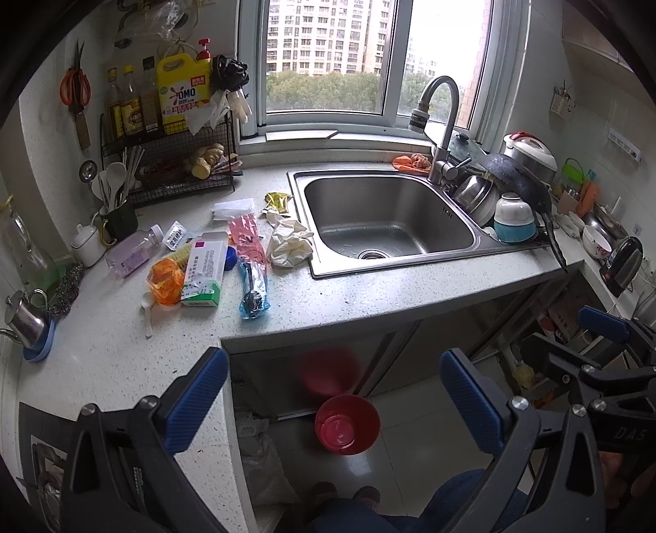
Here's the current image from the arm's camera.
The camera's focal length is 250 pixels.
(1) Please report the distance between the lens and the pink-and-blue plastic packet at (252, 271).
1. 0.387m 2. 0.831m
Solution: 1. 0.387m
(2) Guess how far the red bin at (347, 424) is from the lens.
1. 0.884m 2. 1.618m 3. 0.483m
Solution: 1. 0.884m
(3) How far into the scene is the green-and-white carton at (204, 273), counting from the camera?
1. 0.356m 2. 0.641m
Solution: 1. 0.356m
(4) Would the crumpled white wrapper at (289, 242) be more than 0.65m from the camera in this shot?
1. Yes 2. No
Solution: 2. No
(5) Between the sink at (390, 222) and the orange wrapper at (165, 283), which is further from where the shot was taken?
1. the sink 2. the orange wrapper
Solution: 1. the sink
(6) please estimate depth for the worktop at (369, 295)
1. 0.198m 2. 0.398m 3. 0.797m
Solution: 2. 0.398m
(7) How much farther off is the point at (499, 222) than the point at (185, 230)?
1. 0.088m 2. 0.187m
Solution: 1. 0.088m
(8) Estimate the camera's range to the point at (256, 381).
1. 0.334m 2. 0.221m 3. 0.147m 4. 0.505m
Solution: 4. 0.505m
